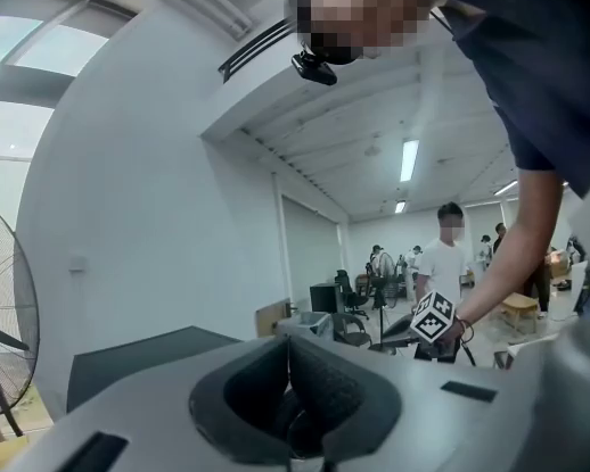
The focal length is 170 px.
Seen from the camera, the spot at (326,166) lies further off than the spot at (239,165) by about 94 centimetres.
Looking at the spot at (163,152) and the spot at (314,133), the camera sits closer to the spot at (163,152).
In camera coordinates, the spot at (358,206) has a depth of 477 centimetres.
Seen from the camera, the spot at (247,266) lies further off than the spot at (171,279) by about 67 centimetres.
